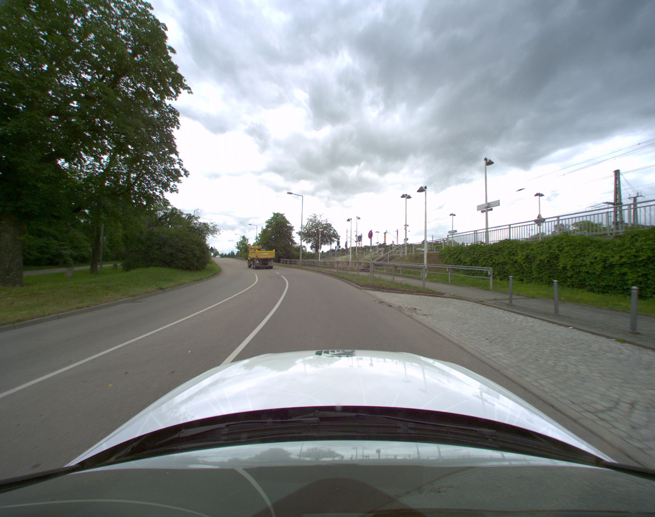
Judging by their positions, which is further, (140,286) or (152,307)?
(140,286)

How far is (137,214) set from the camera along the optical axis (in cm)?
1529

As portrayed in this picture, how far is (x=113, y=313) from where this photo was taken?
25.7 feet

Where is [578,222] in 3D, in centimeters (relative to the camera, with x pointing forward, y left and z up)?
(1134, -1139, 159)

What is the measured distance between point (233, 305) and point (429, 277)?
1209cm

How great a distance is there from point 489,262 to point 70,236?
1654 inches

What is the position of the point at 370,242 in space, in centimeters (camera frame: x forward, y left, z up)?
(1257, -199, 73)

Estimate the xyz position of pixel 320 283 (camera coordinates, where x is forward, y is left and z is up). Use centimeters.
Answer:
(1488, 69, -161)

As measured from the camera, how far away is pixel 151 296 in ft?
36.9

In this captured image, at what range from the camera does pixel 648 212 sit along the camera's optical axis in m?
9.28

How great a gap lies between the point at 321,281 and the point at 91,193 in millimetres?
13721

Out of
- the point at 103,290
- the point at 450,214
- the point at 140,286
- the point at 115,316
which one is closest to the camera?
the point at 115,316

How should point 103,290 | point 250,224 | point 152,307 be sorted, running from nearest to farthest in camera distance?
1. point 152,307
2. point 103,290
3. point 250,224

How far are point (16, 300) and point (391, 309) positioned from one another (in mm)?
12309

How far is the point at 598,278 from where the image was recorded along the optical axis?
10.2 metres

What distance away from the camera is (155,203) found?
52.0 feet

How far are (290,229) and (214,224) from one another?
16687mm

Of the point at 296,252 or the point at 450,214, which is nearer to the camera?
the point at 450,214

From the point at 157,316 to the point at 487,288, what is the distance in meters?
13.1

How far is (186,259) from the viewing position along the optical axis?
2047 centimetres

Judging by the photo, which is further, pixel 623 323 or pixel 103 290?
pixel 103 290

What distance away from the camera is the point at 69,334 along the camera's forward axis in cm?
553

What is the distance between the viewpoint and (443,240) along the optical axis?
63.0 feet
